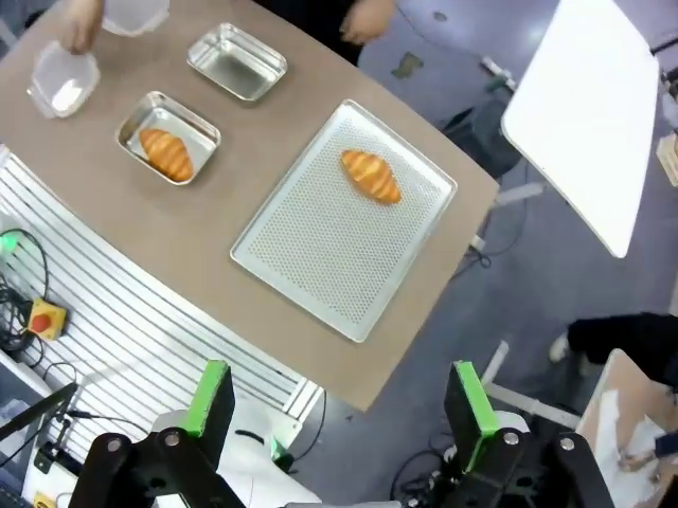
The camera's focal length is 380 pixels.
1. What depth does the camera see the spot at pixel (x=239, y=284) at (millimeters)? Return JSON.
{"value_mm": 694}
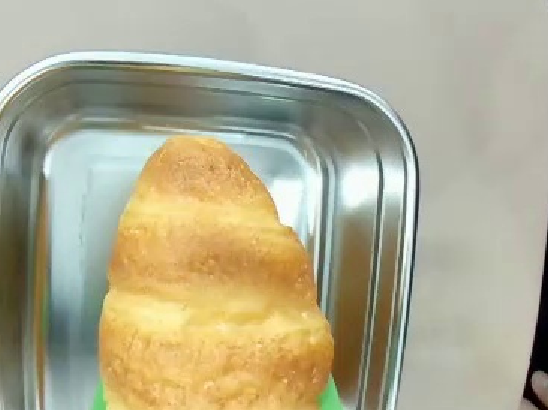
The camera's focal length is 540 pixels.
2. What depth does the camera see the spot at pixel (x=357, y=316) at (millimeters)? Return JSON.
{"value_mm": 183}
